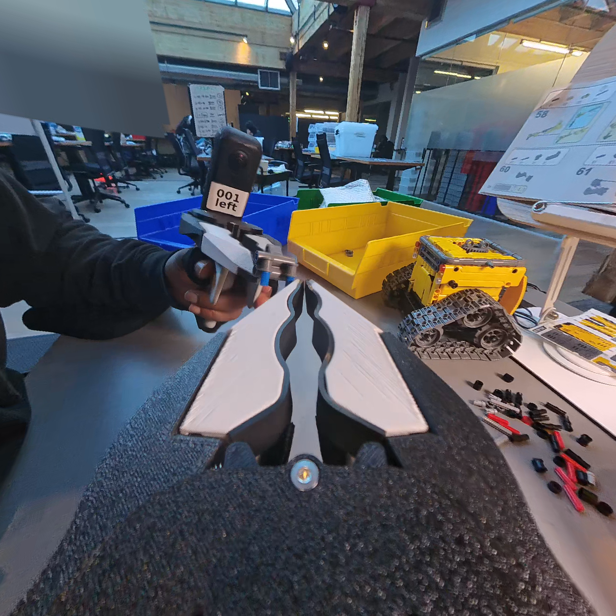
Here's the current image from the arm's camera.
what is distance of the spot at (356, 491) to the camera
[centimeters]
4.9
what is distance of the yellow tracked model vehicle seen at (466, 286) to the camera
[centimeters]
30.3
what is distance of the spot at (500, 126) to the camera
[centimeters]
379.6
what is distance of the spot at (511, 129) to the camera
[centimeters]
365.6
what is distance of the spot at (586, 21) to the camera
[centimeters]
311.9
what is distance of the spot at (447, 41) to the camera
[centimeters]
417.4
